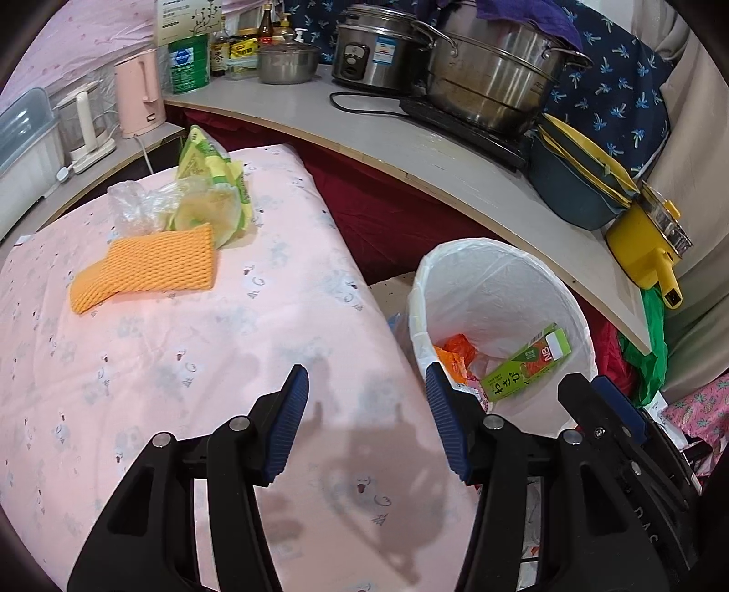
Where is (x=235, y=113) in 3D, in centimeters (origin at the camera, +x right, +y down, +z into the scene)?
(-26.6, -37.2, 43.8)

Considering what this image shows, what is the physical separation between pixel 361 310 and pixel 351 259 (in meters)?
0.066

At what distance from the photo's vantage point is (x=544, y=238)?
1.122 feet

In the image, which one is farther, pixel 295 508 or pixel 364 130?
pixel 364 130

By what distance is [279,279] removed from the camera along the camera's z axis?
0.258 meters

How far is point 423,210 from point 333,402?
391 millimetres

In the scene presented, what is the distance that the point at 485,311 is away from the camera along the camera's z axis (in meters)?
0.410

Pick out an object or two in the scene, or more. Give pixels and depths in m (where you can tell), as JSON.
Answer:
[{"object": "green-yellow snack bag", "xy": [199, 161], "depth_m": 0.252}, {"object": "pink kettle", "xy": [138, 99]}, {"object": "clear plastic bag", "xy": [131, 199]}, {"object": "white-lined trash bin", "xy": [492, 291], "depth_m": 0.378}, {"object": "orange foam net", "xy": [149, 268]}, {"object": "green carton", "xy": [529, 364], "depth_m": 0.337}]

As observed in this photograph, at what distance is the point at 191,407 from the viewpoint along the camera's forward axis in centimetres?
17.7

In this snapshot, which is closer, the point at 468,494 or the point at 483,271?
the point at 468,494

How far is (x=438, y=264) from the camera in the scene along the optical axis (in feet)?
0.986

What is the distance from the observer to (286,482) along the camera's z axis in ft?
0.528

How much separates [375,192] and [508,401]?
447mm

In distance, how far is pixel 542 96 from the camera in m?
0.374

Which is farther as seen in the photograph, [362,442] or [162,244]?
[162,244]

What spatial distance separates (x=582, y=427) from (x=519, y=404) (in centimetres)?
29.4

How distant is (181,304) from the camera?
225 mm

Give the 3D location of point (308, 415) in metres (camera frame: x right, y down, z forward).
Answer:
(-0.042, 0.090, 0.193)
